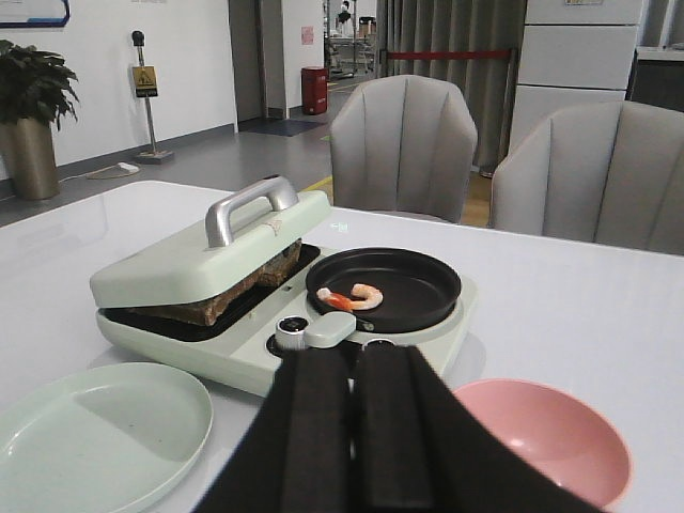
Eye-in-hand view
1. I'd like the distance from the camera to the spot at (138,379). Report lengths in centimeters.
50.9 cm.
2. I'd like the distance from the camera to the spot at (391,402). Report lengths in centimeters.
9.1 cm.
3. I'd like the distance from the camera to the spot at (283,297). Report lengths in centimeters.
55.9 cm.
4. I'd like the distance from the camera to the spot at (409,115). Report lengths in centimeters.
178.9 cm.
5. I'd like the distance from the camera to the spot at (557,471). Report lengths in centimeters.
39.7 cm.
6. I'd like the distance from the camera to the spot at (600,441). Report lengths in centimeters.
37.9 cm.
